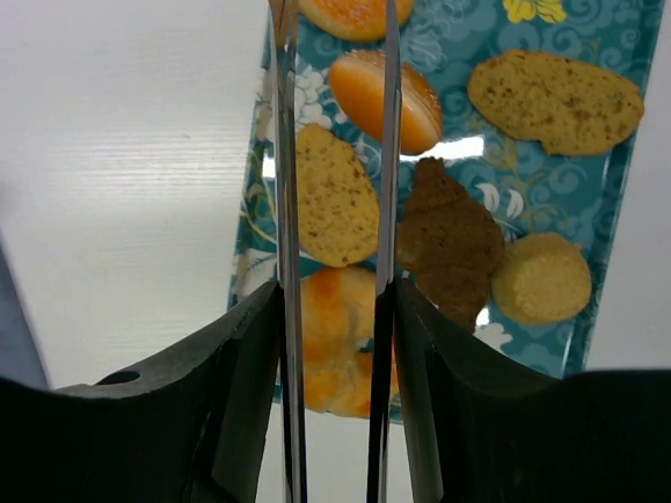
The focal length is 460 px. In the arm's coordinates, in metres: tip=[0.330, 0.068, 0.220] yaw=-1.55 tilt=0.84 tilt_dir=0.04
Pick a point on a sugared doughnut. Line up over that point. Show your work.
Sugared doughnut: at (336, 294)
Going straight down, the gripper lands at: (352, 248)
Offset right in the image ≈ -0.010 m
Offset up in the image ≈ -0.030 m
Image right, in the arm's axes = (cos(yaw), sin(yaw)) = (cos(-1.55), sin(-1.55)) = (0.021, -1.000)
Image up, in the arm's axes = (-sin(yaw), cos(yaw)) = (1.000, 0.021)
Move = offset right × image right + offset up × image up = -0.010 × (0.021, -1.000) + (-0.030) × (1.000, 0.021) = (-0.030, 0.009) m
New position = tip + move = (0.330, 0.068) + (-0.030, 0.009) = (0.300, 0.077) m
Distance to move = √((-0.030)² + 0.009²) = 0.031 m
Lined up already (within 0.02 m)? 0.031 ≥ 0.02, so no
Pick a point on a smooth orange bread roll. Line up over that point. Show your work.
Smooth orange bread roll: at (357, 71)
Going straight down, the gripper lands at: (352, 248)
Offset right in the image ≈ 0.006 m
Offset up in the image ≈ 0.112 m
Image right, in the arm's axes = (cos(yaw), sin(yaw)) = (cos(-1.55), sin(-1.55)) = (0.021, -1.000)
Image up, in the arm's axes = (-sin(yaw), cos(yaw)) = (1.000, 0.021)
Move = offset right × image right + offset up × image up = 0.006 × (0.021, -1.000) + 0.112 × (1.000, 0.021) = (0.112, -0.004) m
New position = tip + move = (0.330, 0.068) + (0.112, -0.004) = (0.442, 0.064) m
Distance to move = √(0.112² + (-0.004)²) = 0.112 m
Lined up already (within 0.02 m)? 0.112 ≥ 0.02, so no
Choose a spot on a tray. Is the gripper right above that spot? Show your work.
Tray: at (604, 24)
Going straight down, the gripper lands at: (352, 248)
Offset right in the image ≈ 0.179 m
Offset up in the image ≈ 0.152 m
Image right, in the arm's axes = (cos(yaw), sin(yaw)) = (cos(-1.55), sin(-1.55)) = (0.021, -1.000)
Image up, in the arm's axes = (-sin(yaw), cos(yaw)) = (1.000, 0.021)
Move = offset right × image right + offset up × image up = 0.179 × (0.021, -1.000) + 0.152 × (1.000, 0.021) = (0.156, -0.176) m
New position = tip + move = (0.330, 0.068) + (0.156, -0.176) = (0.486, -0.108) m
Distance to move = √(0.156² + (-0.176)²) = 0.235 m
Lined up (within 0.02 m)? 0.235 ≥ 0.02, so no
